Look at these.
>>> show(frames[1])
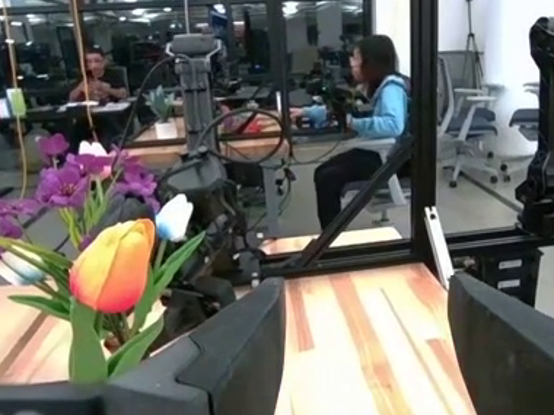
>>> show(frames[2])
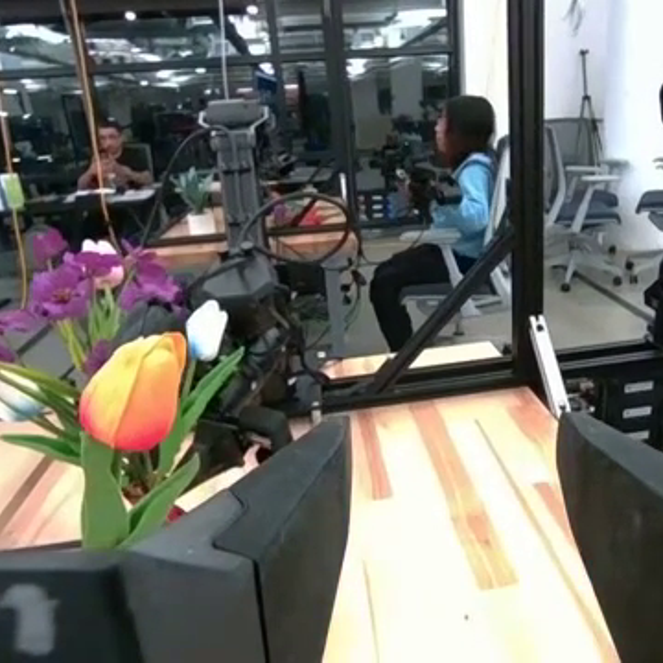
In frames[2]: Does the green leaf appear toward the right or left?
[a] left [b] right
a
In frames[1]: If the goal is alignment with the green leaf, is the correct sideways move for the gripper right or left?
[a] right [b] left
b
